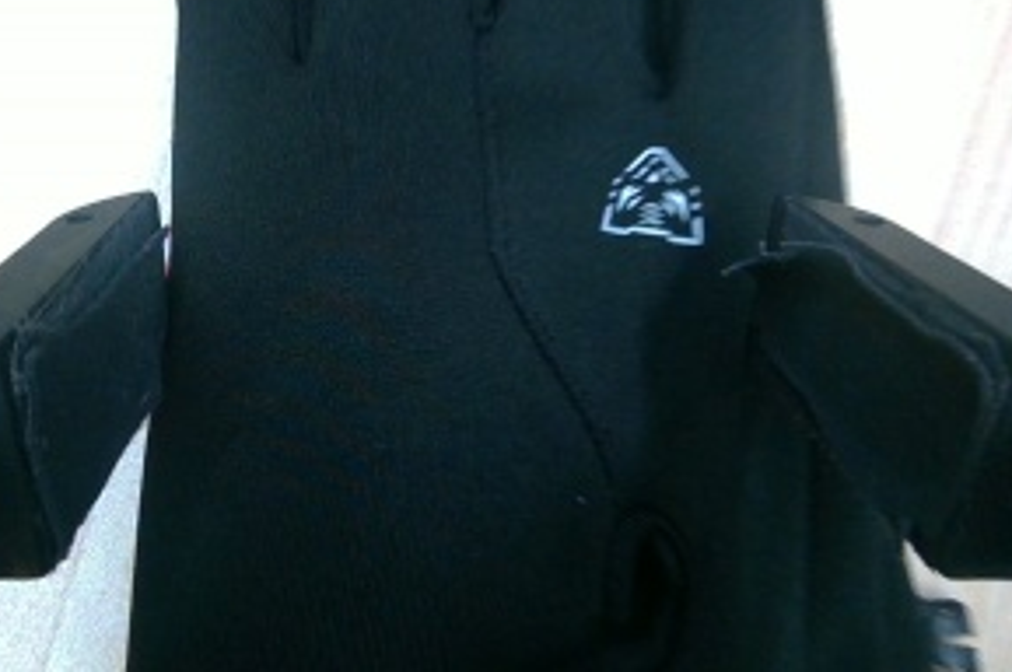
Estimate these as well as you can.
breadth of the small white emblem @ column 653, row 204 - 1.4 centimetres
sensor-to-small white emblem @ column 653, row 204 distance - 11.8 centimetres
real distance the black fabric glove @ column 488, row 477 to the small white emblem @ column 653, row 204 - 4.9 centimetres
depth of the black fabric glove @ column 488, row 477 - 10.3 centimetres
